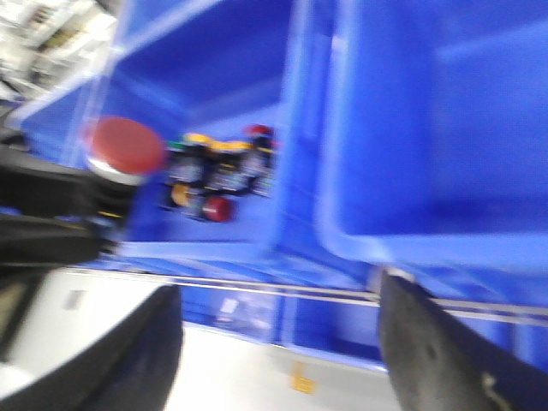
1. I'd like the distance from the camera to the point at x=142, y=331. Answer in cm. Leave out the unit.
8.8
2. Please identify which of the point at x=128, y=164 and the point at x=426, y=371 is nearest the camera.
point at x=426, y=371
3. Please tell me the depth of the point at x=510, y=396 as seen from the camera. Answer in cm. Leave out the unit.
6.3
4. Determine whether the point at x=81, y=212 or the point at x=458, y=305 is closer to the camera.
point at x=81, y=212
5. Find the depth of the point at x=465, y=74. Answer in cm. Leave out the unit.
43.5
